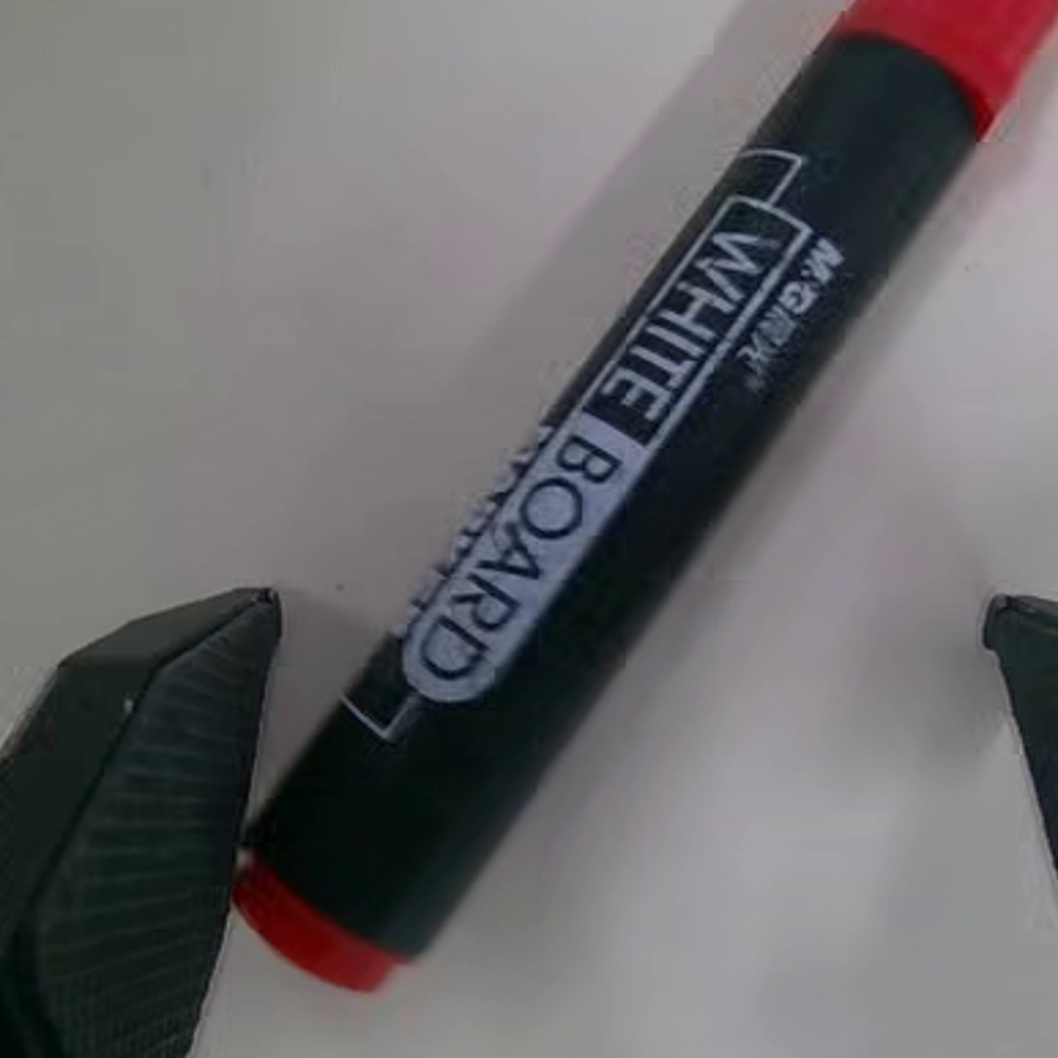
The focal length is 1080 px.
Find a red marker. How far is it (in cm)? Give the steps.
Location: (414, 780)
Endpoints: (598, 347), (756, 455)
Span in the image = √((756 − 598)² + (455 − 347)²) = 191 px
Actual span ≈ 1.7 cm
Depth = focal length × actual span / span in the image = 1080 × 1.7 / 191 = 9.6 cm
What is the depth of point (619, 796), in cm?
10.3
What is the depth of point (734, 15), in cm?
11.5
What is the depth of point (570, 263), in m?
0.11
